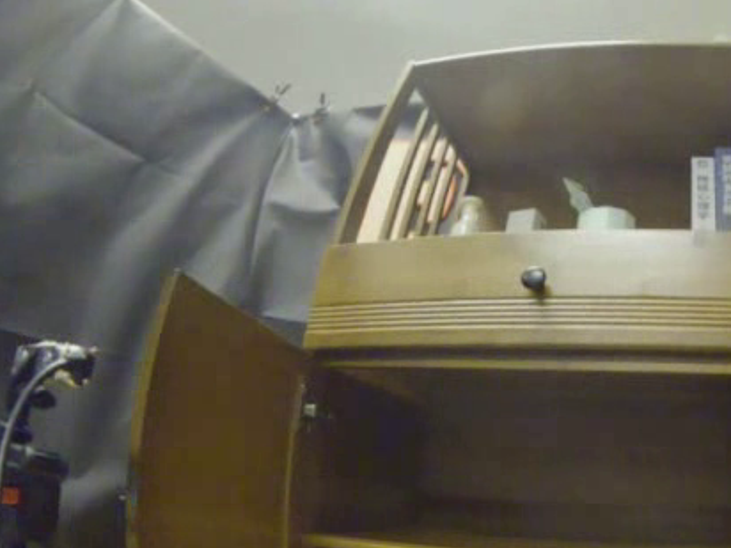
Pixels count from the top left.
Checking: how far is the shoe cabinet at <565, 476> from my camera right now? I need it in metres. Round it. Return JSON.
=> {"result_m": 0.74}
